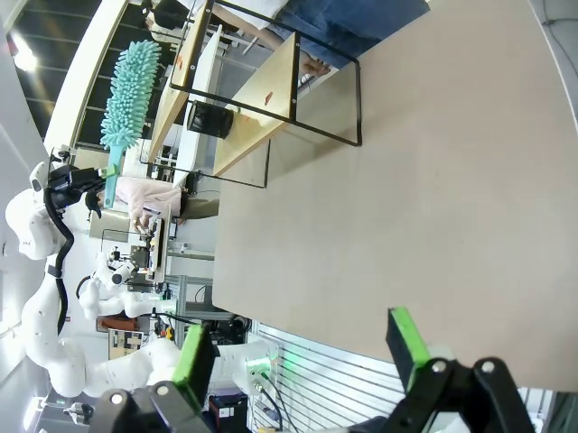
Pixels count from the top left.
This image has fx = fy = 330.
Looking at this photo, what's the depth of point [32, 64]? Roughly 410.6cm
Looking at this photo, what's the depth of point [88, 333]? Roughly 489.8cm
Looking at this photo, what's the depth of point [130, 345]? Roughly 293.3cm
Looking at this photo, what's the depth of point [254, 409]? Roughly 107.7cm
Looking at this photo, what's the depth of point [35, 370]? Roughly 366.6cm
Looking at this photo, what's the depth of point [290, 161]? Roughly 83.0cm
